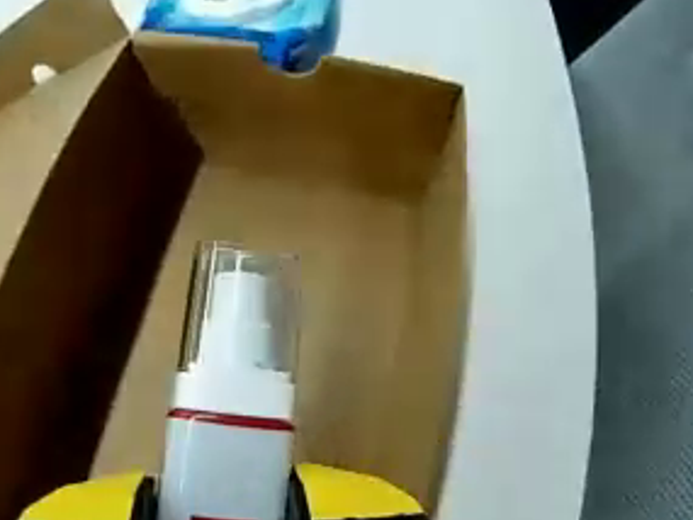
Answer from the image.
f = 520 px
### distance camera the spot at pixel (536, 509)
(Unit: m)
0.23 metres.

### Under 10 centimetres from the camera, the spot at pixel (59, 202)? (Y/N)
N

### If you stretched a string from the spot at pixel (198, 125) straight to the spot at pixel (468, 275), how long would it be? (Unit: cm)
My estimate is 16 centimetres.

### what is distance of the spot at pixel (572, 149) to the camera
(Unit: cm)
About 33 centimetres.

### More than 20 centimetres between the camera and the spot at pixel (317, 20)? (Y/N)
Y

